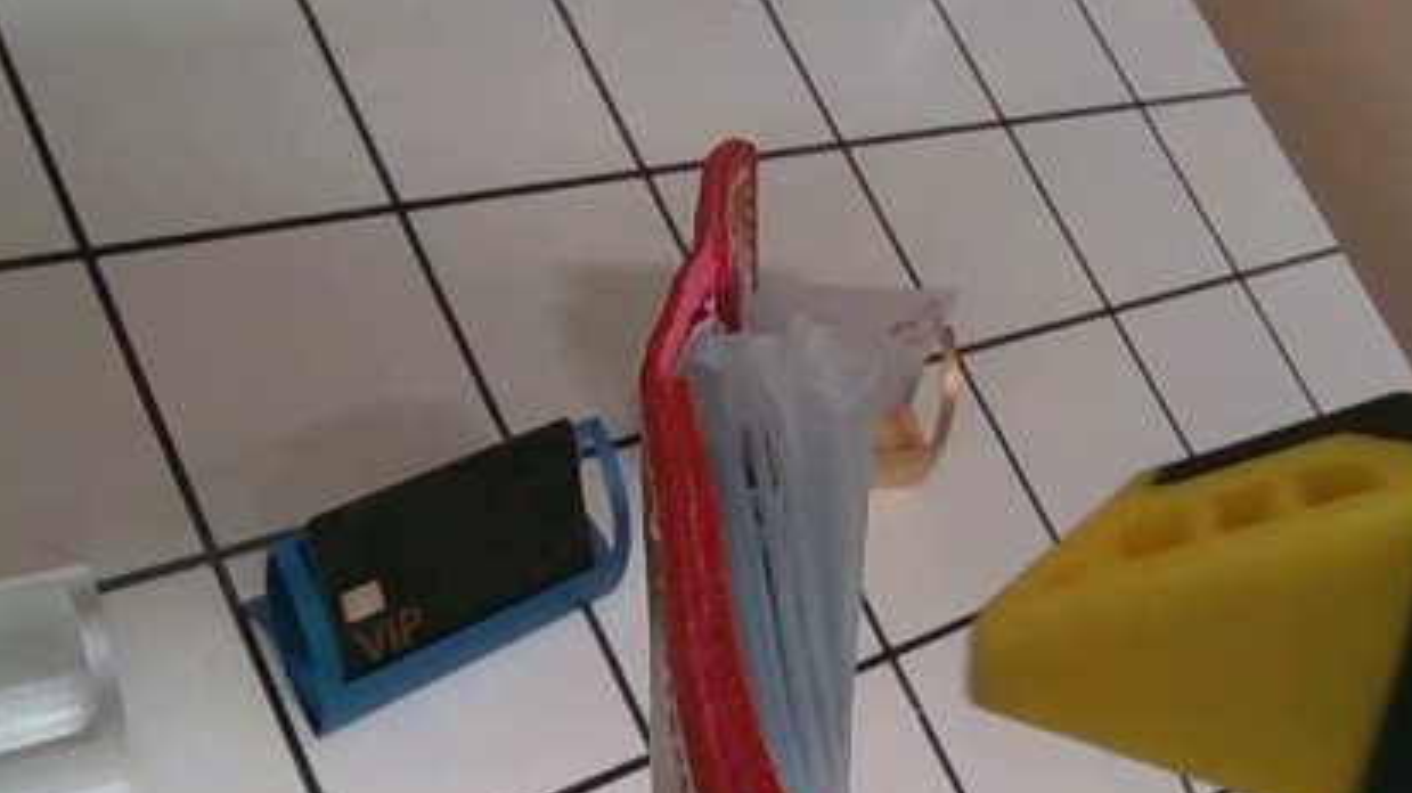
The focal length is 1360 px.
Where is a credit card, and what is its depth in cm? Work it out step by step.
Position in the image: (449, 555)
Edges: (426, 474), (485, 616)
Size in the image = √((485 - 426)² + (616 - 474)²) = 154 px
Physical size ≈ 4.4 cm
Distance from the camera = focal length × physical size / size in the image = 1360 × 4.4 / 154 = 38.9 cm
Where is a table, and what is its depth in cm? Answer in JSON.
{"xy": [155, 117], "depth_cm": 41.9}
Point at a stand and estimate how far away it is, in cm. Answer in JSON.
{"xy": [326, 678], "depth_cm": 35.0}
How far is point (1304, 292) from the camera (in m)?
0.672
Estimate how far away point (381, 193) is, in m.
0.446
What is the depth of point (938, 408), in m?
0.492
